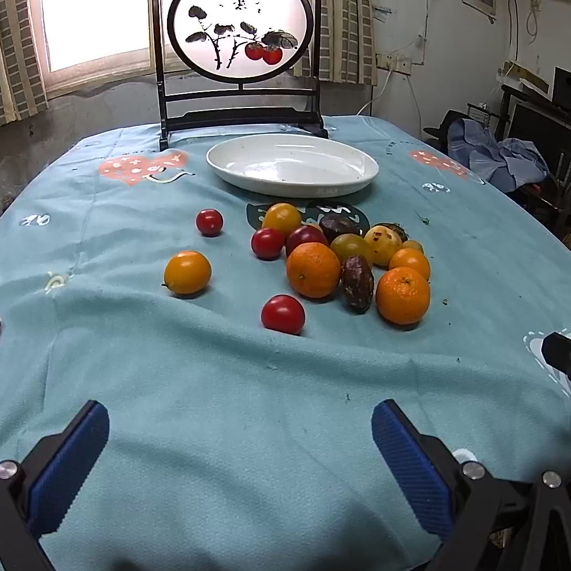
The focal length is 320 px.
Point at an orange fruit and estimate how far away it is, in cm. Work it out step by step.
Pixel: (187, 273)
Edge pixels: (164, 272), (211, 272)
Size in pixels = 211 - 164 = 47 px
True size: about 3.9 cm
Depth = focal length * true size / size in pixels = 320 * 3.9 / 47 = 26.6 cm
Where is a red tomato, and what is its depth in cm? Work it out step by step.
Pixel: (282, 314)
Edge pixels: (262, 308), (305, 319)
Size in pixels = sqrt((305 - 262)^2 + (319 - 308)^2) = 44 px
True size: about 3.1 cm
Depth = focal length * true size / size in pixels = 320 * 3.1 / 44 = 22.5 cm
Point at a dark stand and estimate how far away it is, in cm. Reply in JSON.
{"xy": [240, 55], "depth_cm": 53.2}
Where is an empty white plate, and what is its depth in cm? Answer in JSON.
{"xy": [293, 164], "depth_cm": 48.5}
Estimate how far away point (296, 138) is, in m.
0.525
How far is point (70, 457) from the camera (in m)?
0.078
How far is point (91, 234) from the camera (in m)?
0.344
